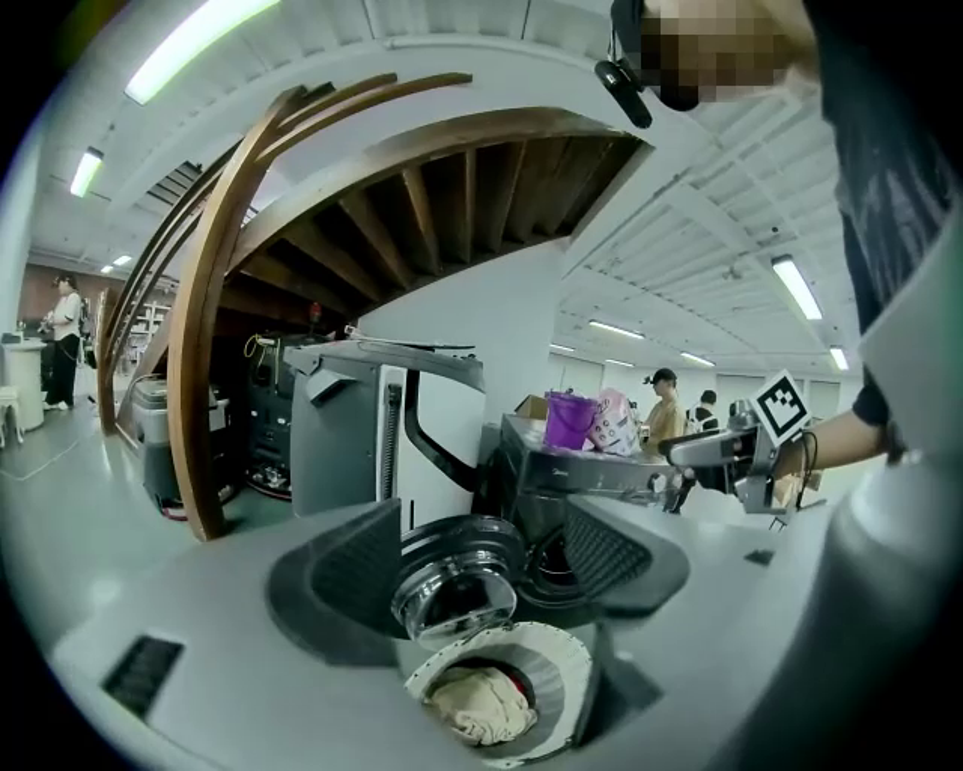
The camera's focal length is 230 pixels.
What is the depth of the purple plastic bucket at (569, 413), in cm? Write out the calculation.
Physical size ≈ 13.6 cm
Edges: (548, 418), (590, 425)
Size in the image = √((590 - 548)² + (425 - 418)²) = 43 px
Depth = focal length · physical size / size in the image = 230 · 13.6 / 43 = 72.7 cm
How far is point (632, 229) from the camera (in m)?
1.591
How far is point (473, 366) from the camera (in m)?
0.809
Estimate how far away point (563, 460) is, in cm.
61.1
